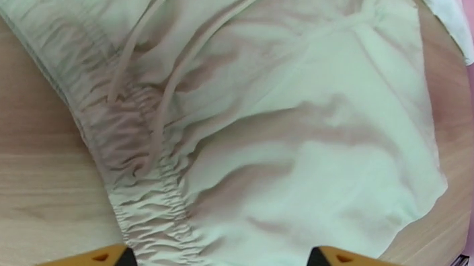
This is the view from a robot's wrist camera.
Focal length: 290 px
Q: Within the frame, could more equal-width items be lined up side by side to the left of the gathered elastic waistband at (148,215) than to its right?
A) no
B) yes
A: A) no
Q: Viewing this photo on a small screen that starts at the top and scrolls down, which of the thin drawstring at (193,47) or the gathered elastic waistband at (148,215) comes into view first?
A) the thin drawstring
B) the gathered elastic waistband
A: A) the thin drawstring
